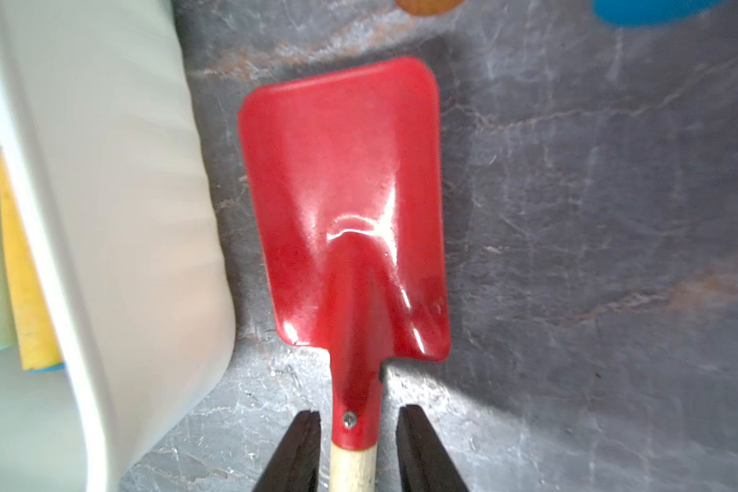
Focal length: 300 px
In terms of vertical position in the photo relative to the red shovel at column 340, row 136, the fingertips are further down.
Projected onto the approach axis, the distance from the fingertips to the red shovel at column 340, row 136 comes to 4cm.
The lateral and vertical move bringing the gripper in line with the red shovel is 1cm left and 8cm up.
